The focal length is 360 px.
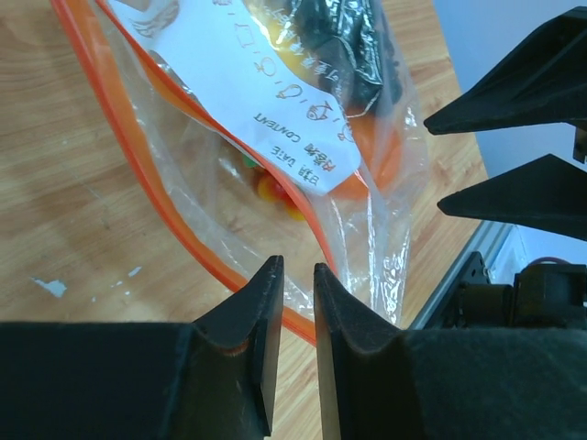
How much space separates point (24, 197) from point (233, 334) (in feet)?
0.569

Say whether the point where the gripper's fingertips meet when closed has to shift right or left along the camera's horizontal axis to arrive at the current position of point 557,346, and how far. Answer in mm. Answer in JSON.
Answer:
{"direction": "right", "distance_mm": 25}

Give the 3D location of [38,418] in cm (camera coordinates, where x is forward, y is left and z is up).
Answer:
(2.9, 2.1, -1.6)

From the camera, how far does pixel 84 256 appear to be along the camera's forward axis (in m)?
0.199

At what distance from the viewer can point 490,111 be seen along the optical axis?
168 millimetres

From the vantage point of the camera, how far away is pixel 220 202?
0.859 ft

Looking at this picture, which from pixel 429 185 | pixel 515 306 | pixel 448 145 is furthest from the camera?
pixel 448 145

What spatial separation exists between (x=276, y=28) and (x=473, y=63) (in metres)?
0.581

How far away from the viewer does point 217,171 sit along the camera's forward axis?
0.263 m

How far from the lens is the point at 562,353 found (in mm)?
33

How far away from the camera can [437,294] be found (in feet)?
1.495

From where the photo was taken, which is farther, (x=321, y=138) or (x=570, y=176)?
(x=570, y=176)

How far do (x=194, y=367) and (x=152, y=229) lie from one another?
0.206 m

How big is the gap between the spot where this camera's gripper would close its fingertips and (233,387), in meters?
0.098

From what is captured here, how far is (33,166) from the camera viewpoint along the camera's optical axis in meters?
0.188

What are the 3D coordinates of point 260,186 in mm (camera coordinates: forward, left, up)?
(282, 31, 29)

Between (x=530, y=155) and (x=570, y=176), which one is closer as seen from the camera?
(x=570, y=176)

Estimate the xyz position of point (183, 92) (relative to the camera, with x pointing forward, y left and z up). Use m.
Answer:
(0.138, 0.045, 0.051)

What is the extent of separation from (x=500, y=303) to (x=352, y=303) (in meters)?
0.415

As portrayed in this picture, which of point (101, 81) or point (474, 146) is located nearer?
point (101, 81)

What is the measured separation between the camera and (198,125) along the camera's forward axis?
25.7 centimetres

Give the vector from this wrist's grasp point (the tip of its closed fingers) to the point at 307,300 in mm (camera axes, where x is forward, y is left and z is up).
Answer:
(157, -8, -47)

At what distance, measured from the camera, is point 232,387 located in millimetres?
52

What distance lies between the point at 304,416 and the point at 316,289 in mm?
219

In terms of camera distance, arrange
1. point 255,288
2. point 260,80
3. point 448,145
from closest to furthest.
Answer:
point 255,288 → point 260,80 → point 448,145

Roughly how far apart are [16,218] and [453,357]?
217 millimetres

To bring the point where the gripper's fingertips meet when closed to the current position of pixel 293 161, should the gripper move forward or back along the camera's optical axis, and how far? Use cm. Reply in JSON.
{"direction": "forward", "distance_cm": 2.1}
